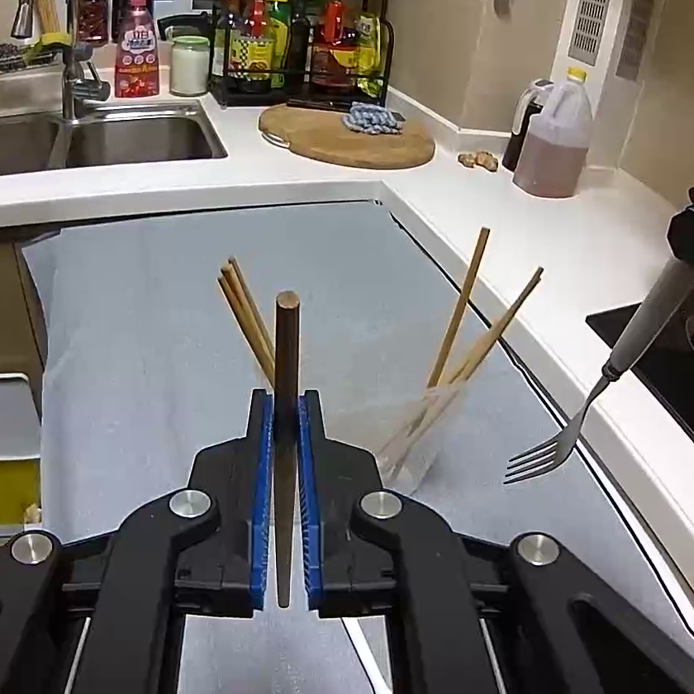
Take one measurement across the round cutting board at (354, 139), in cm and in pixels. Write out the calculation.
Real size: about 33.9 cm
Edges: (259, 128), (435, 150)
Size in pixels = sqrt((435 - 259)^2 + (150 - 128)^2) = 177 px
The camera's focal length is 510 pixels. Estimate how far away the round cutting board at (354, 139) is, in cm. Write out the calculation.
Depth = focal length * real size / size in pixels = 510 * 33.9 / 177 = 97.7 cm
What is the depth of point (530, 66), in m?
0.890
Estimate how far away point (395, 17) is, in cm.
108.2
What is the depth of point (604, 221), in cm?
81.6
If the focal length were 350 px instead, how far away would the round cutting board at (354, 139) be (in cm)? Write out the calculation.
Depth = focal length * real size / size in pixels = 350 * 33.9 / 177 = 67.0 cm
